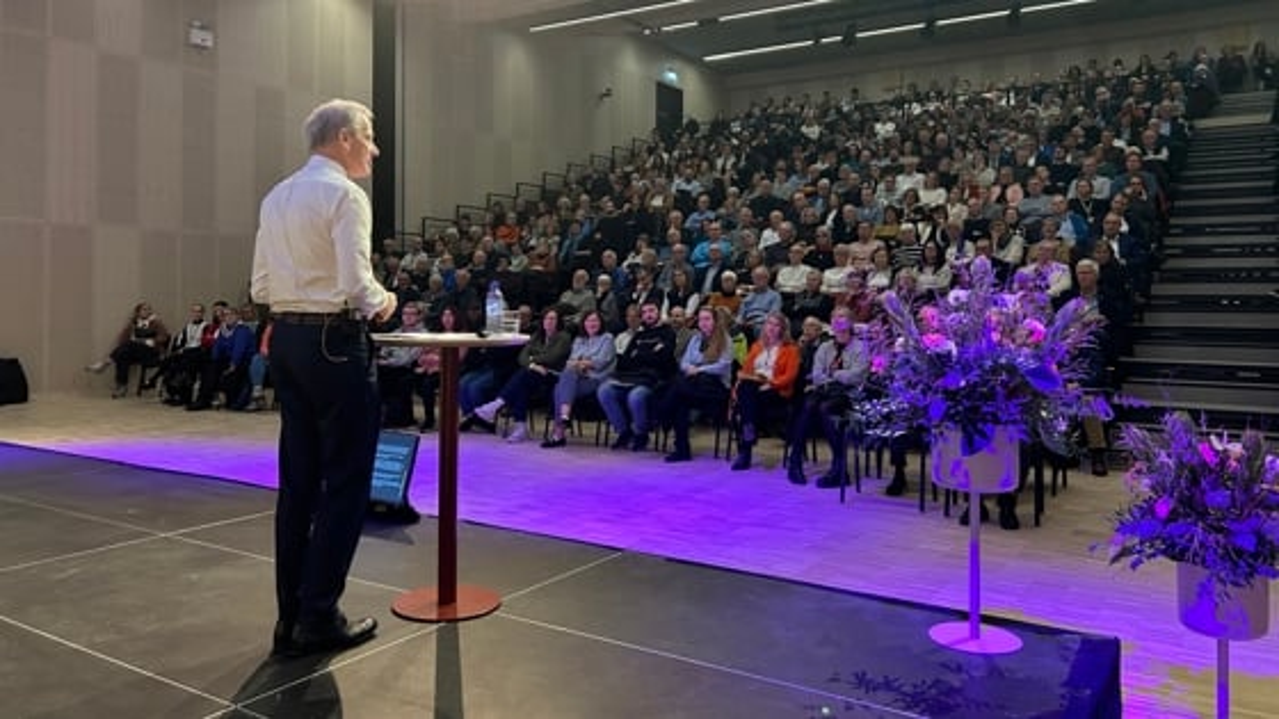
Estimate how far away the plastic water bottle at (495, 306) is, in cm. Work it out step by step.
Opposite edges: (495, 280), (495, 332)
Actual size ~ 16.0 cm
Size in the image = 332 - 280 = 52 px
Focal length ~ 930 px
Depth = focal length * actual size / size in the image = 930 * 16.0 / 52 = 286.2 cm
